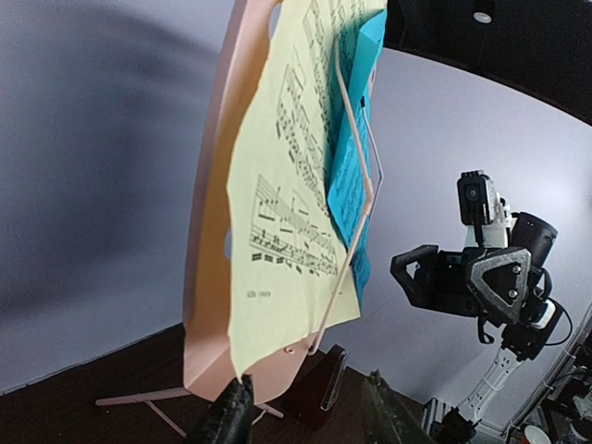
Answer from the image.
Between point x=82, y=314 and point x=551, y=221, how far is it? Report lengths in millimetres.
1131 mm

the camera and point x=480, y=353 less than 590 mm apart?
no

Please tell me the depth of point x=210, y=66 as seen from the camera. Report lengths in millimetres.
555 mm

